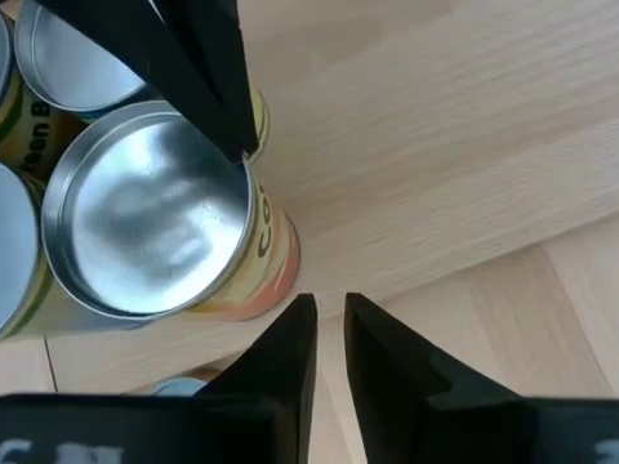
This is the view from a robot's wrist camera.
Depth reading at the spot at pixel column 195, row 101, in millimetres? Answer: 104 millimetres
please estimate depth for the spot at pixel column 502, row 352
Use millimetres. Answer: 231 millimetres
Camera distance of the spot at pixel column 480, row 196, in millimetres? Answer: 204 millimetres
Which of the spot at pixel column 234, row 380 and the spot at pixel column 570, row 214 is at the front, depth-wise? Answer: the spot at pixel column 234, row 380
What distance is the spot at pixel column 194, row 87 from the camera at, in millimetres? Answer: 102 millimetres
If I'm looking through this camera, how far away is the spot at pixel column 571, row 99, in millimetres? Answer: 205 millimetres
